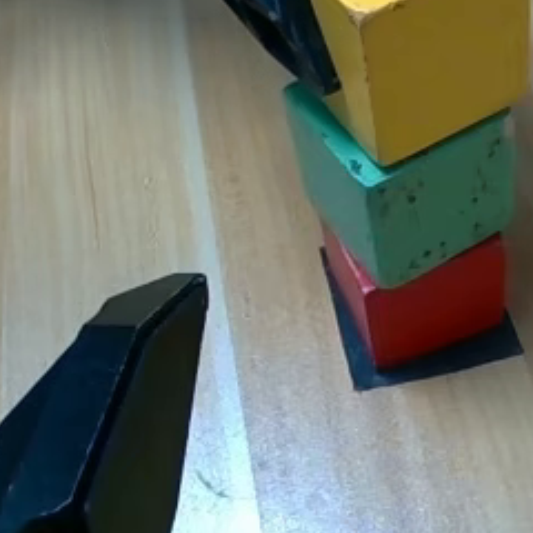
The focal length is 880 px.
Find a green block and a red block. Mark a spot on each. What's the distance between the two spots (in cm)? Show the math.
Green block: at (405, 216), depth ~ 20.0 cm
Red block: at (454, 300), depth ~ 23.5 cm
Offset across the image ~ 2.5 cm
Depth offset = 23.5 - 20.0 = 3.5 cm
Straight-line distance = sqrt(offset across the image**2 + depth offset**2) = sqrt(2.5**2 + 3.5**2) = 4.3 cm
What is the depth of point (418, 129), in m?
0.185
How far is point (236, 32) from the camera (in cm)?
34.9
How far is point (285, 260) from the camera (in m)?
0.276
